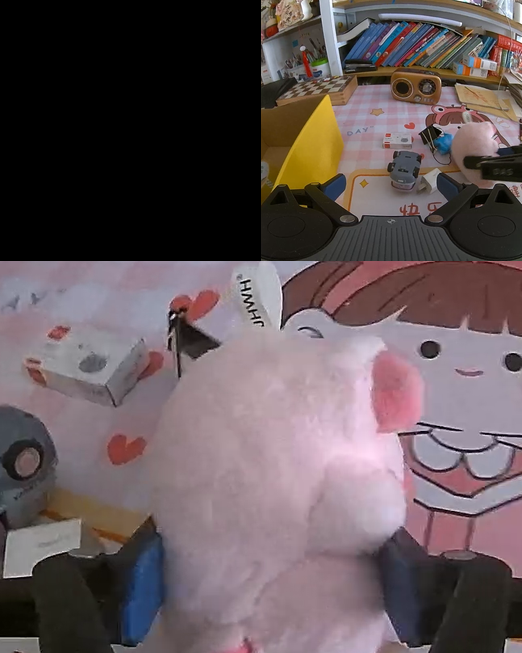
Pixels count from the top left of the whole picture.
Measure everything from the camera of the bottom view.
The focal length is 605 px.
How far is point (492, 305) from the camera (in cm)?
26.9
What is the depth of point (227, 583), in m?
0.116
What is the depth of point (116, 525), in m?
0.216
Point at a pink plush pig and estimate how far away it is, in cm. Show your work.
Position in the image: (284, 461)
Opposite edges: (149, 503), (403, 521)
Size in the image = sqrt((403 - 149)^2 + (521 - 503)^2) = 255 px
True size ≈ 5.4 cm
Depth = focal length * true size / size in the image = 605 * 5.4 / 255 = 12.8 cm
